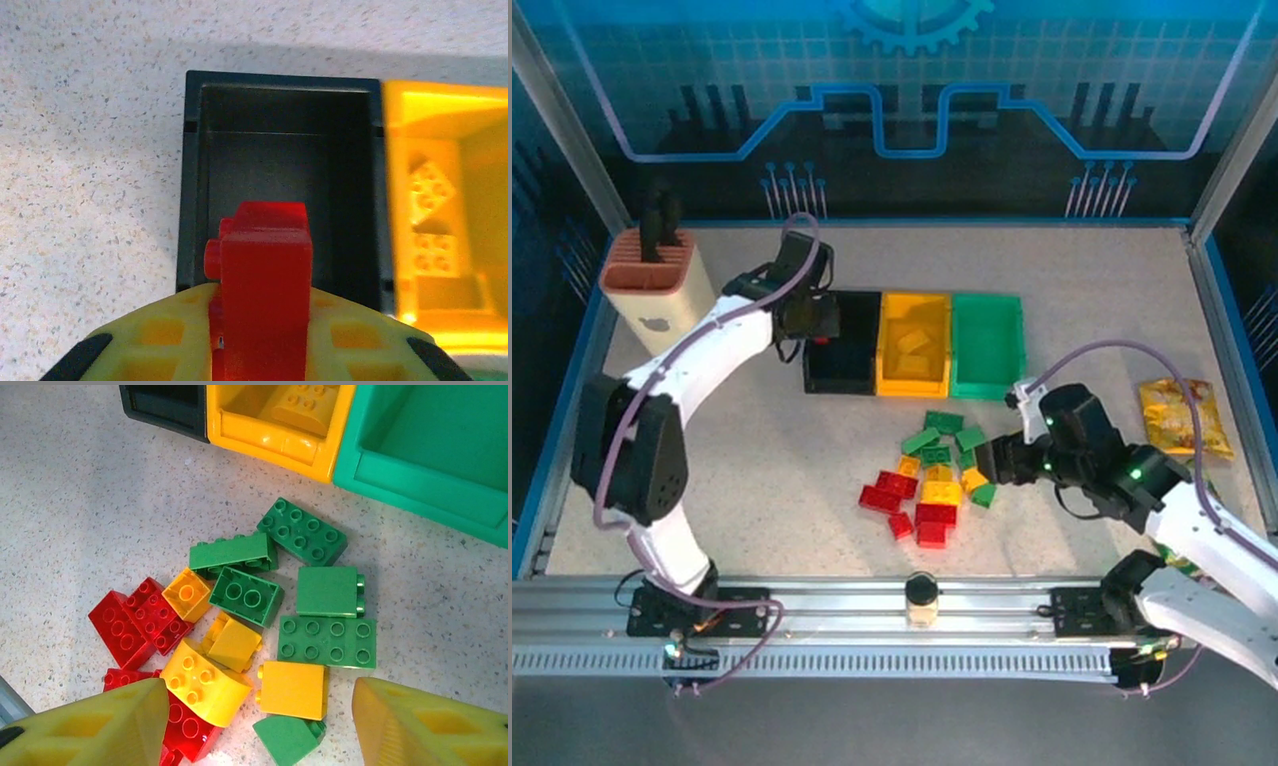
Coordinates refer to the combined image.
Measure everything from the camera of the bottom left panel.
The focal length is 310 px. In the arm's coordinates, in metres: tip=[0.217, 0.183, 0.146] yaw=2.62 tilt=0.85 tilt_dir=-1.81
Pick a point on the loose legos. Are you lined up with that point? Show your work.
Loose legos: at (326, 642)
Going straight down, the gripper lands at: (311, 691)
Error right in the picture ≈ 0.009 m
Error up in the picture ≈ 0.030 m
Picture right, in the arm's axes = (cos(yaw), sin(yaw)) = (cos(2.62), sin(2.62)) = (-0.867, 0.498)
Picture up, in the arm's axes = (-sin(yaw), cos(yaw)) = (-0.498, -0.867)
Move = error right × picture right + error up × picture up = 0.009 × (-0.867, 0.498) + 0.030 × (-0.498, -0.867) = (-0.023, -0.022) m
Target = tip + move = (0.217, 0.183) + (-0.023, -0.022) = (0.194, 0.161) m
Distance to move = √((-0.023)² + (-0.022)²) = 0.032 m
Lined up (within 0.02 m)? 0.032 ≥ 0.02, so no
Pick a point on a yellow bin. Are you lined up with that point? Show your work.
Yellow bin: at (270, 447)
Going straight down, the gripper lands at: (311, 691)
Error right in the picture ≈ -0.019 m
Error up in the picture ≈ 0.181 m
Picture right, in the arm's axes = (cos(yaw), sin(yaw)) = (cos(2.62), sin(2.62)) = (-0.867, 0.498)
Picture up, in the arm's axes = (-sin(yaw), cos(yaw)) = (-0.498, -0.867)
Move = error right × picture right + error up × picture up = -0.019 × (-0.867, 0.498) + 0.181 × (-0.498, -0.867) = (-0.074, -0.166) m
Target = tip + move = (0.217, 0.183) + (-0.074, -0.166) = (0.143, 0.017) m
Distance to move = √((-0.074)² + (-0.166)²) = 0.182 m
Lined up (within 0.02 m)? 0.182 ≥ 0.02, so no
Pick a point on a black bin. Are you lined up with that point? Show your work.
Black bin: at (163, 405)
Going straight down, the gripper lands at: (311, 691)
Error right in the picture ≈ -0.120 m
Error up in the picture ≈ 0.256 m
Picture right, in the arm's axes = (cos(yaw), sin(yaw)) = (cos(2.62), sin(2.62)) = (-0.867, 0.498)
Picture up, in the arm's axes = (-sin(yaw), cos(yaw)) = (-0.498, -0.867)
Move = error right × picture right + error up × picture up = -0.120 × (-0.867, 0.498) + 0.256 × (-0.498, -0.867) = (-0.023, -0.282) m
Target = tip + move = (0.217, 0.183) + (-0.023, -0.282) = (0.194, -0.099) m
Distance to move = √((-0.023)² + (-0.282)²) = 0.283 m
Lined up (within 0.02 m)? 0.283 ≥ 0.02, so no
